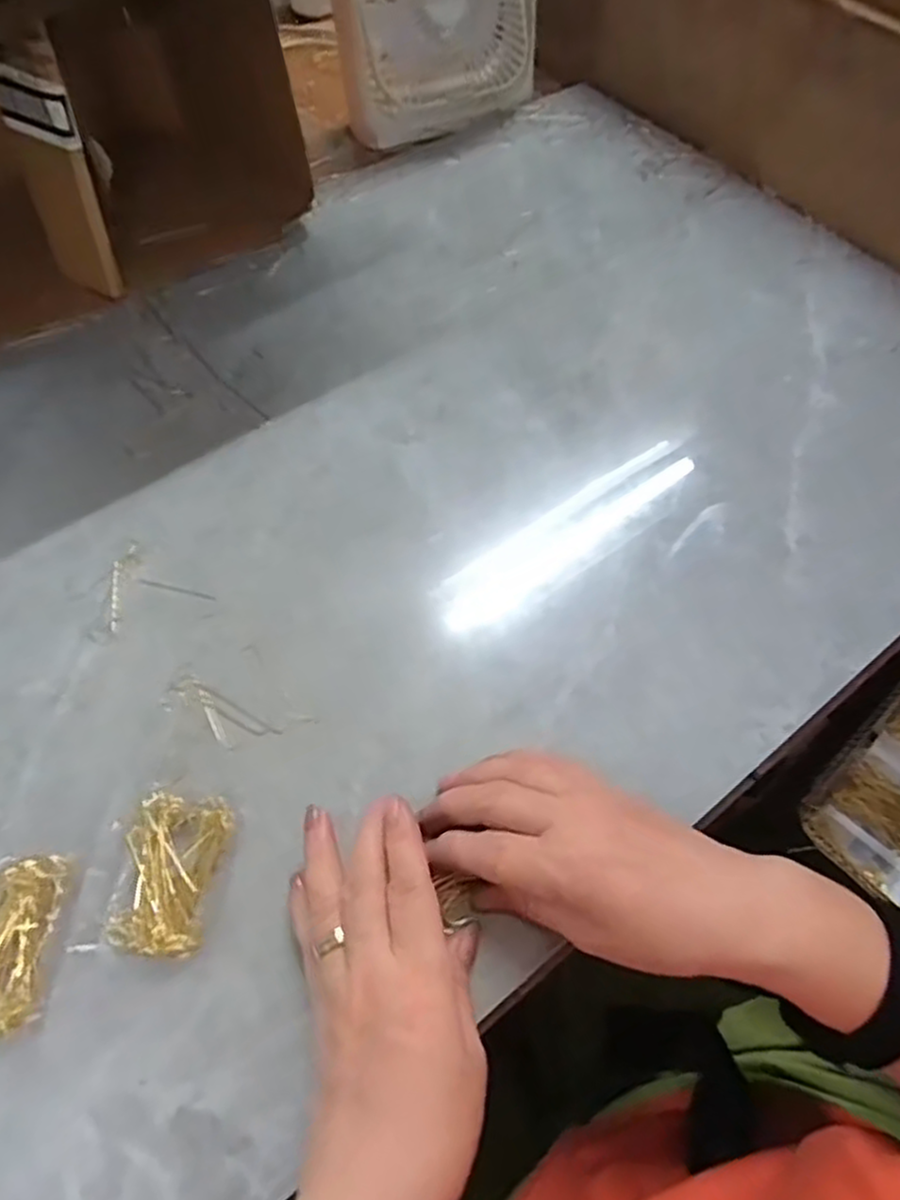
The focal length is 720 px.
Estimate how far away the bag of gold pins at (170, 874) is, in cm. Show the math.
Endpoints: (189, 798), (141, 956)
Physical size ≈ 7.8 cm
Size in pixels = √((189 - 141)² + (956 - 798)²) = 165 px
Depth = focal length · physical size / size in pixels = 720 · 7.8 / 165 = 34.0 cm
